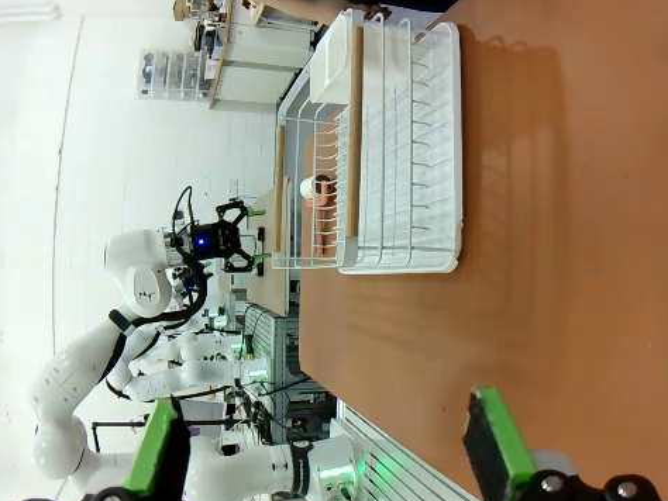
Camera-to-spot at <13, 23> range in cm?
290.1 centimetres

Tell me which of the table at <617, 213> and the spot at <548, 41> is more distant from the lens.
the spot at <548, 41>

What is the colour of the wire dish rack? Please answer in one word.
White

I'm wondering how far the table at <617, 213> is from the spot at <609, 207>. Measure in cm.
1.1 centimetres

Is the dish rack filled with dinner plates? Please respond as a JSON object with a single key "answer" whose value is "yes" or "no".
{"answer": "no"}

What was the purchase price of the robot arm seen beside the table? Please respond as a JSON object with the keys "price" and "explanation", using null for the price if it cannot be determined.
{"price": null, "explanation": "The purchase price of the robot arm cannot be determined from the photo."}

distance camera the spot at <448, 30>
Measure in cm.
64.7 centimetres

